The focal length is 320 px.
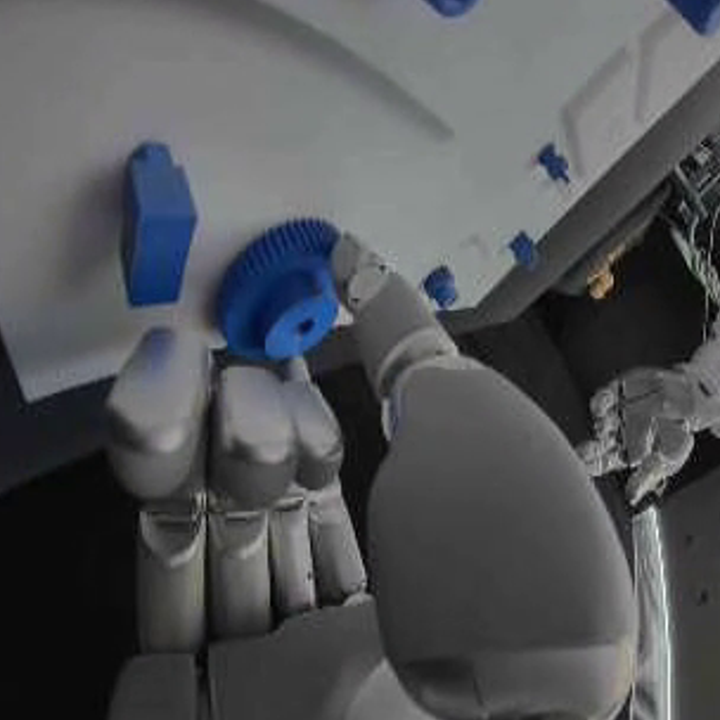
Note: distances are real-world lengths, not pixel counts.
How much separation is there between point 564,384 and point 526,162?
2435 millimetres

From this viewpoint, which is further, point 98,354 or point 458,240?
point 458,240

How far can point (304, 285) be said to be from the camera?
0.117 m

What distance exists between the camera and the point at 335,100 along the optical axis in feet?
0.280

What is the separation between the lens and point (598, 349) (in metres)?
2.142

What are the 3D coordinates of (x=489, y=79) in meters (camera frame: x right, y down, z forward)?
(0.048, -0.089, 0.104)

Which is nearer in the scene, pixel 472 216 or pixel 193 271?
pixel 193 271

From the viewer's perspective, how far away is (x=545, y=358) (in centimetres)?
202.8

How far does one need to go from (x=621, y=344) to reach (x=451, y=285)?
265.1cm

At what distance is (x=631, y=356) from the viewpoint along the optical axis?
1.958 meters

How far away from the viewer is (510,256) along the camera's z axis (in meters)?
0.297

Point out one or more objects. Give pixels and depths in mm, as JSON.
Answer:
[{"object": "blue block", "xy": [157, 226], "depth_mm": 54}, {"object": "gear", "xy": [273, 301], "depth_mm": 116}]

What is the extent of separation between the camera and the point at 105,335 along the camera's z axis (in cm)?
9.5

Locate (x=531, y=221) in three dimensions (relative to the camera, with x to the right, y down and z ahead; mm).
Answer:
(147, -100, 249)

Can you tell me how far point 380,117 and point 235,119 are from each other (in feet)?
0.158

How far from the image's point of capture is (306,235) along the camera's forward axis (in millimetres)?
114

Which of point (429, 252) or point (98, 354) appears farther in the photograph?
point (429, 252)

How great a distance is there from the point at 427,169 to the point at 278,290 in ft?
0.253
